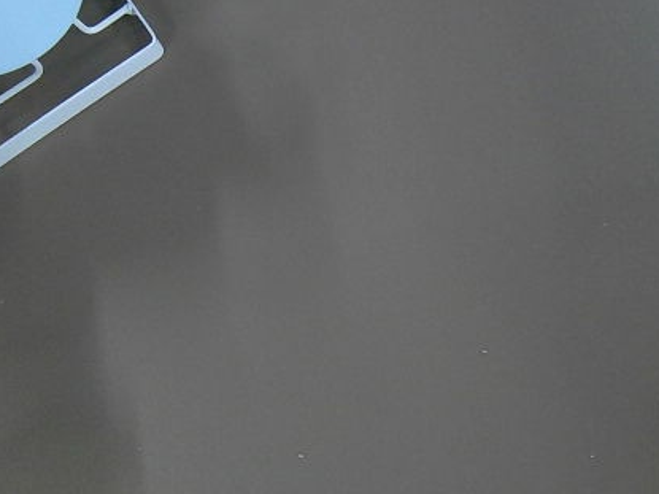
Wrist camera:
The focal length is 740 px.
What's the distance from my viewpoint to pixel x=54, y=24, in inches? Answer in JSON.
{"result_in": 12.3}

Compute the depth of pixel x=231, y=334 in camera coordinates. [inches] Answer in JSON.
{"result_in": 14.3}

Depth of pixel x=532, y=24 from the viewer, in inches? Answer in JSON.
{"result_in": 15.1}

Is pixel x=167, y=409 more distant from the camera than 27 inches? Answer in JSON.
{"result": false}

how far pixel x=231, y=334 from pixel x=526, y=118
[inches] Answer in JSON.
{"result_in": 7.3}

